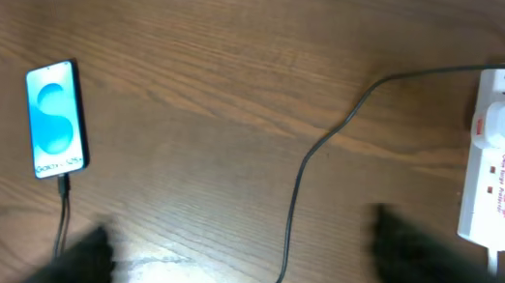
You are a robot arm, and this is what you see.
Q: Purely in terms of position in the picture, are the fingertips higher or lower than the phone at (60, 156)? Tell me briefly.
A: In the picture, the fingertips appear lower than the phone at (60, 156).
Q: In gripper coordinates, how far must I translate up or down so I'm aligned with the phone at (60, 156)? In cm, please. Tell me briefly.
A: Shift 13.8 cm down.
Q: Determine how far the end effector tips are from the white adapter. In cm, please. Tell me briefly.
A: Distance is 36.8 cm.
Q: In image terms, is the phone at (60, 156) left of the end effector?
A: yes
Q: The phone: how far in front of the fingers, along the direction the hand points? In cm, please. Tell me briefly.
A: Estimated 29.1 cm.
